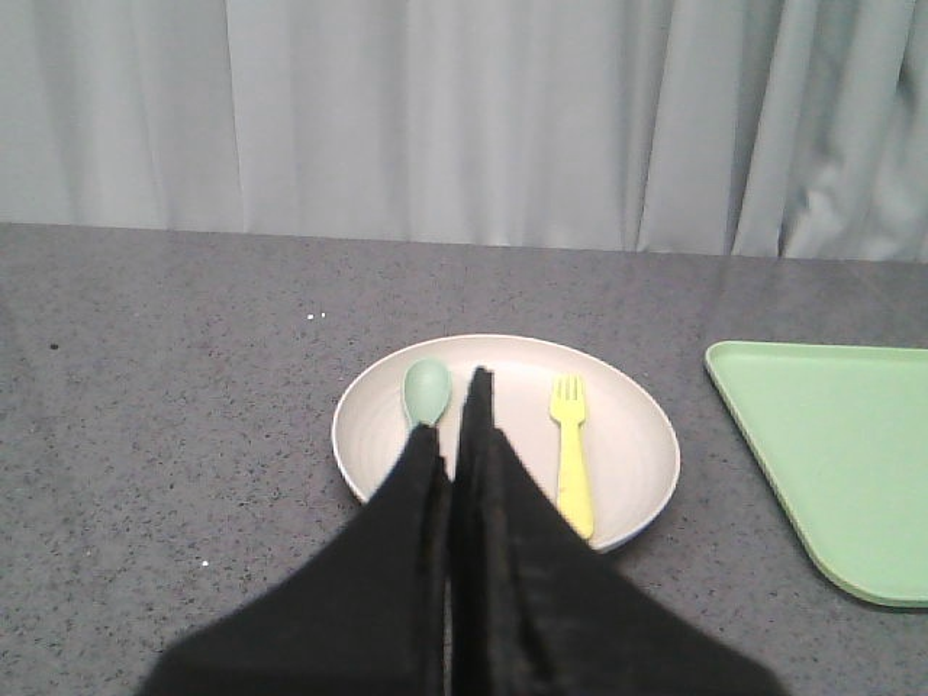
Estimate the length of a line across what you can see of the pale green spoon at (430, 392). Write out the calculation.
Physical size ~ 3.4 cm
Endpoints: (402, 392), (450, 392)
Size in the image = 450 - 402 = 48 px
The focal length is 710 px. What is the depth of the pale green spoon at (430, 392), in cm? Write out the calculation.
Distance = focal length * physical size / size in the image = 710 * 3.4 / 48 = 50.3 cm
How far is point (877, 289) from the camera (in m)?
0.74
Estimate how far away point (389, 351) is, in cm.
59.1
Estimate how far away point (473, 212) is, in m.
0.78
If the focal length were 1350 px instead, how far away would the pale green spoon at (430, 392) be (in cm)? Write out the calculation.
Distance = focal length * physical size / size in the image = 1350 * 3.4 / 48 = 95.6 cm
